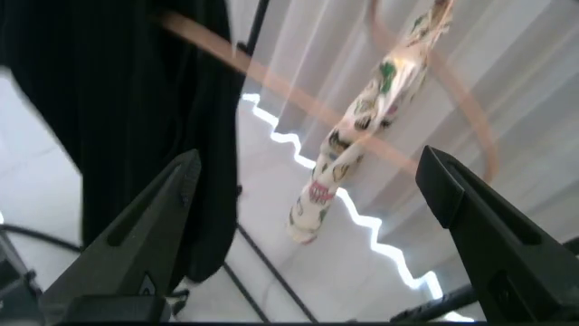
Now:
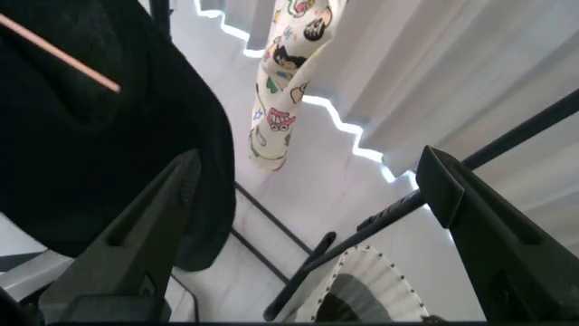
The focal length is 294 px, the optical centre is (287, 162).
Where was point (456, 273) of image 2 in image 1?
out of view
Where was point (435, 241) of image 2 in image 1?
out of view
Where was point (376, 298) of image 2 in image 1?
out of view
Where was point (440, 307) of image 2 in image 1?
out of view
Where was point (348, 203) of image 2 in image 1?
[372, 291]
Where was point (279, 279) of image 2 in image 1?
out of view
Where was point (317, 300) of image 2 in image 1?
out of view
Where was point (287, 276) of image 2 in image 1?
out of view
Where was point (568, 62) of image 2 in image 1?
out of view
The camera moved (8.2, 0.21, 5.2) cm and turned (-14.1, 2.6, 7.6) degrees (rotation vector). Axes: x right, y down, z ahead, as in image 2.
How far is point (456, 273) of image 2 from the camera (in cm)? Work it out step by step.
Match in image 1: out of view, so can't triangulate
Depth ≈ 127.1 cm
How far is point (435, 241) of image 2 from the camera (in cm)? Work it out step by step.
Match in image 1: out of view, so can't triangulate
Depth ≈ 130.9 cm
